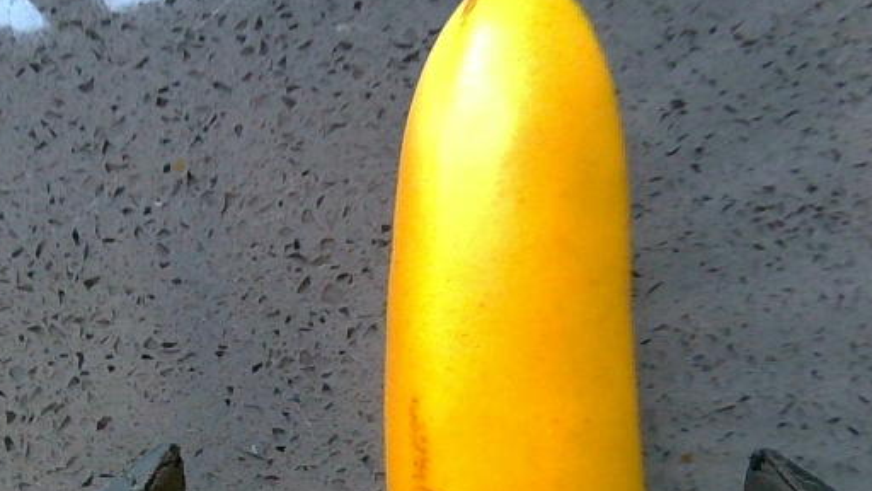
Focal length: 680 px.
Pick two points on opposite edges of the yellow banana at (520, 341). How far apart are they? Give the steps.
Physical size ≈ 3.5 cm
Opposite edges: (386, 360), (631, 327)
Apparent size = √((631 - 386)² + (360 - 327)²) = 247 px
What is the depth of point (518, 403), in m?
0.09
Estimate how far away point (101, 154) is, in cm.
12.0
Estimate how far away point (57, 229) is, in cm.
11.8
